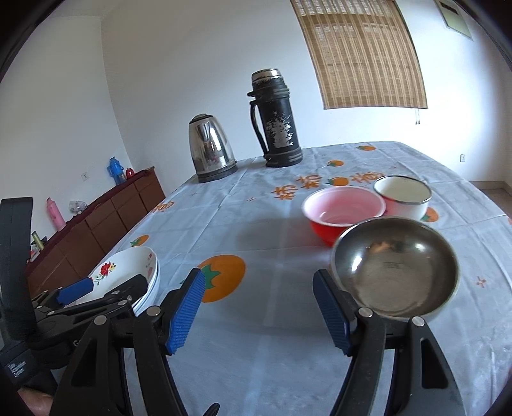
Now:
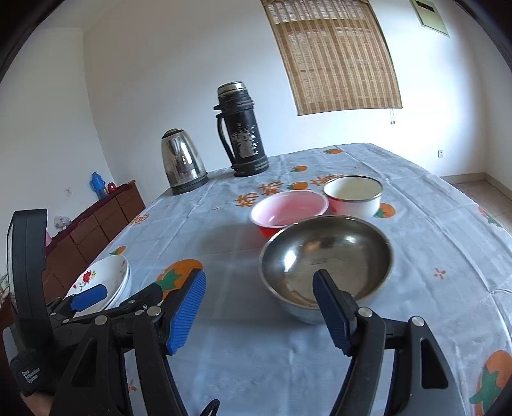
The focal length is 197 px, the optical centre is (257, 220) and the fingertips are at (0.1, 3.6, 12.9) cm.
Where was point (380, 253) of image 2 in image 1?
[445, 262]
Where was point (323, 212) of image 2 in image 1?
[382, 213]
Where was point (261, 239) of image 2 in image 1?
[313, 237]
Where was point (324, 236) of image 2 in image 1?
[390, 238]
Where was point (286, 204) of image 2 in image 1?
[335, 200]
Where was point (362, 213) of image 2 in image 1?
[414, 217]
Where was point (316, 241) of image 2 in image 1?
[383, 243]
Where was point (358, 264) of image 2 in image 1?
[425, 272]
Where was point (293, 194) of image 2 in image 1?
[343, 190]
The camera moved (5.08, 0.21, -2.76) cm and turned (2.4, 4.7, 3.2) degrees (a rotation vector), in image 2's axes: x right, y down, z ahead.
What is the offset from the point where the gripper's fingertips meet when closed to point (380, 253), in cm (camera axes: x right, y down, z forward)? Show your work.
Match in image 1: (445, 262)
Lens distortion: too large to triangulate
Estimated depth ≈ 16.2 cm
Right of the camera ≈ 11.8 cm
Down from the camera ≈ 3.2 cm
Offset = (right, down, depth) − fingertips = (11.8, 3.2, 16.2) − (0.1, 3.6, 12.9) = (11.7, -0.4, 3.3) cm
If I closed now, would that point be between the fingertips? no
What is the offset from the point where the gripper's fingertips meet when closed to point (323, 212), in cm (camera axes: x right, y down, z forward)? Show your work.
Match in image 1: (382, 213)
Lens distortion: too large to triangulate
Estimated depth ≈ 24.8 cm
Right of the camera ≈ 8.6 cm
Down from the camera ≈ -1.0 cm
Offset = (right, down, depth) − fingertips = (8.6, -1.0, 24.8) − (0.1, 3.6, 12.9) = (8.5, -4.6, 11.9) cm
If I closed now, would that point be between the fingertips? no
